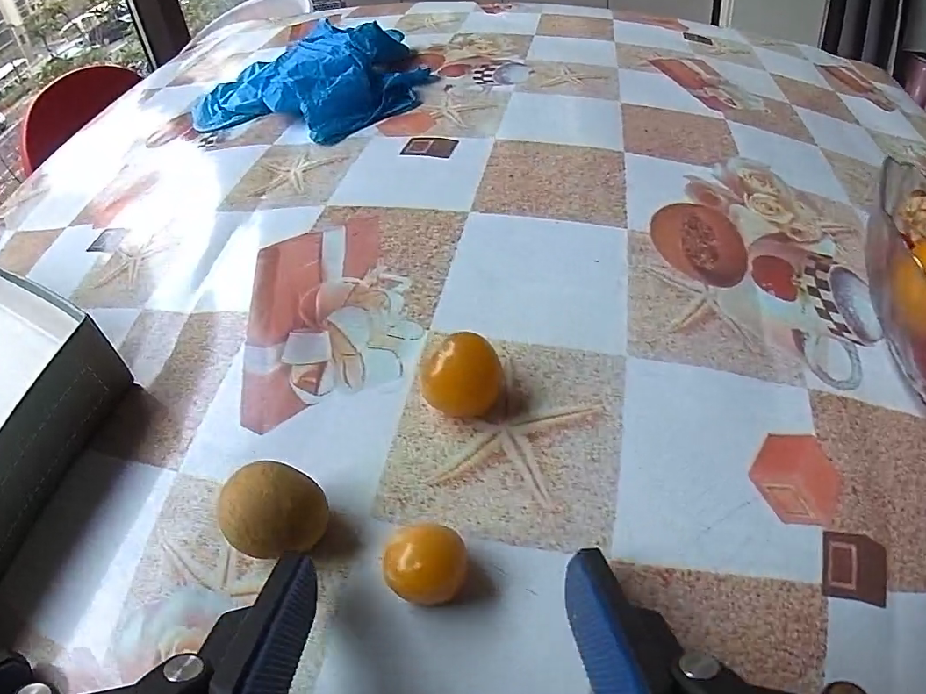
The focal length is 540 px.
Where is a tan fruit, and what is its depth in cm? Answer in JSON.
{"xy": [274, 510], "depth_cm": 12.1}
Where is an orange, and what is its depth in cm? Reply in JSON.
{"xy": [459, 379], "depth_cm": 14.1}
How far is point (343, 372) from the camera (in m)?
0.168
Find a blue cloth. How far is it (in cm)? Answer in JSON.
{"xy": [327, 78], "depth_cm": 25.3}
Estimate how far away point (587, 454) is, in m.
0.143
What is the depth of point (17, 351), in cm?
19.7
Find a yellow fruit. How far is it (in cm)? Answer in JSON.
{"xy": [425, 557], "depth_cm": 11.5}
